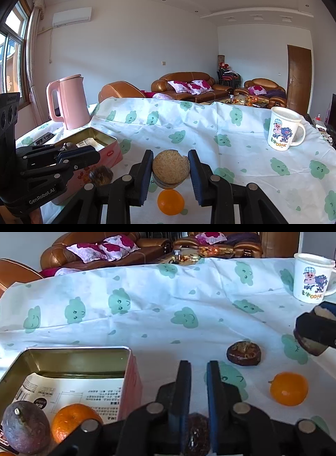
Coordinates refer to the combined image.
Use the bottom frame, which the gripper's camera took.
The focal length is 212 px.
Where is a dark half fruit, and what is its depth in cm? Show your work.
Location: (244, 352)
Opposite edges: (226, 353), (261, 353)
Size in pixels = 261 - 226 = 35 px
Physical size: about 4.3 cm
Depth = focal length * physical size / size in pixels = 212 * 4.3 / 35 = 26.0 cm
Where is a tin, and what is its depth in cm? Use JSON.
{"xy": [73, 354], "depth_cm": 20.2}
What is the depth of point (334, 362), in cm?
24.1
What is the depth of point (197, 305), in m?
0.387
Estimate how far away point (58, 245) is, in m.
2.130
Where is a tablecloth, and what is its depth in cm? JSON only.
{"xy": [149, 316], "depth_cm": 36.4}
